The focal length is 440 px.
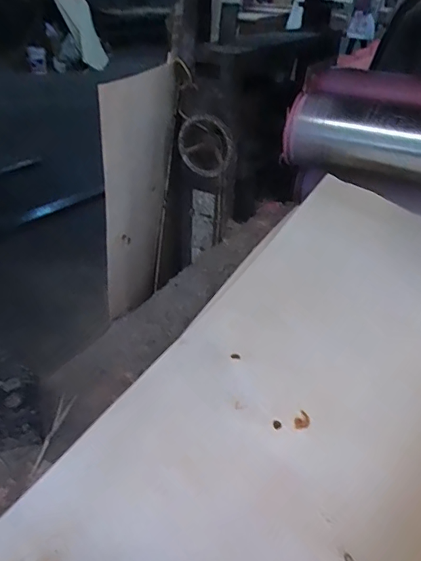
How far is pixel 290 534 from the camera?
0.516m

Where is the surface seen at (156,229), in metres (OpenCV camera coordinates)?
(-0.177, -0.165, 1.449)

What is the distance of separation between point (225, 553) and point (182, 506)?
0.072 m

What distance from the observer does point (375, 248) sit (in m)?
1.052

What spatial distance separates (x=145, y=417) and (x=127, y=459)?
6.1cm

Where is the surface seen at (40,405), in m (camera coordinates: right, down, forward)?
(-0.262, 0.193, 0.678)

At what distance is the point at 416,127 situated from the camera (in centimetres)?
118.2

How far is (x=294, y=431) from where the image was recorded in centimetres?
63.3

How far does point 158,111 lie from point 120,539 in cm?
99.2

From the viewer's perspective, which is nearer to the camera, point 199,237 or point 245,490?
point 245,490

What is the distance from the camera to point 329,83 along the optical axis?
1324 mm

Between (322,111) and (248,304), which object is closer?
(248,304)

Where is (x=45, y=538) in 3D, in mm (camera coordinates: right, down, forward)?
(-186, 292, 495)

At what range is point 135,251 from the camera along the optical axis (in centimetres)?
142.0

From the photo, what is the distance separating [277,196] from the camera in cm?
167.8

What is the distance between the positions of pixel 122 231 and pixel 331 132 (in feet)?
2.163

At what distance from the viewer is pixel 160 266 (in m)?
1.567

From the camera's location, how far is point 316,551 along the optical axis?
506mm

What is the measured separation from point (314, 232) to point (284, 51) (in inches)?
41.96

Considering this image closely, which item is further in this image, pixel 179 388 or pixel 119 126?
pixel 119 126

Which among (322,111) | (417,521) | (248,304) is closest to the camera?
(417,521)

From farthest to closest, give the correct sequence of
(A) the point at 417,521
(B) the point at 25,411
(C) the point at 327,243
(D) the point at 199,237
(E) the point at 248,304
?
(D) the point at 199,237
(C) the point at 327,243
(E) the point at 248,304
(B) the point at 25,411
(A) the point at 417,521

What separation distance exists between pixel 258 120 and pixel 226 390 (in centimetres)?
96.9
